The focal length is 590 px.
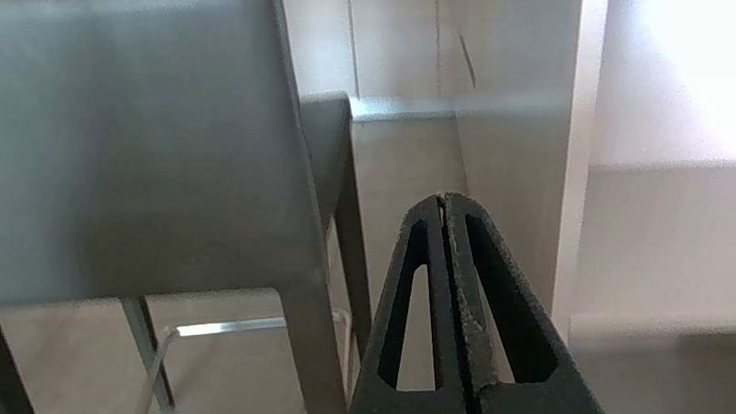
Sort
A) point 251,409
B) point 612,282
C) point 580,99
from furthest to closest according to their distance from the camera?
point 251,409 → point 612,282 → point 580,99

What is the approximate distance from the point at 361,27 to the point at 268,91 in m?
1.873

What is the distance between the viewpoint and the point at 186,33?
1.358 ft

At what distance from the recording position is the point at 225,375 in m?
1.177

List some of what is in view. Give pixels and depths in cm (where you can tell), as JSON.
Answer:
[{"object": "grey stool", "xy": [66, 136], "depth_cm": 45.1}, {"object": "white panel leg", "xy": [529, 108]}]

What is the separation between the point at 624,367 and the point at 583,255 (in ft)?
1.373

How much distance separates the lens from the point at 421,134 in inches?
85.69

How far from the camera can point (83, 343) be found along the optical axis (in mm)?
1313

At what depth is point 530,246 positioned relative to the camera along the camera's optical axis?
61.2cm

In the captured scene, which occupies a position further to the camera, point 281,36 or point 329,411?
point 329,411

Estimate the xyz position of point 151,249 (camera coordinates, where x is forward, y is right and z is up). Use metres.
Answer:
(0.494, -0.178, -0.035)

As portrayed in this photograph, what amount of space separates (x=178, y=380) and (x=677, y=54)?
1.044 m

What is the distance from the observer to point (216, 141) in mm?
450

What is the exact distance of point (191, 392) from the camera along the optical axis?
114.5 centimetres

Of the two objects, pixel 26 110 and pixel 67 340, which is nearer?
pixel 26 110

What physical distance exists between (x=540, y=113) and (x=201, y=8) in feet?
1.000

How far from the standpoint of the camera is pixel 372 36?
2222mm

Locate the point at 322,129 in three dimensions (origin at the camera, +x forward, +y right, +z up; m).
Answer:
(0.726, -0.053, 0.094)
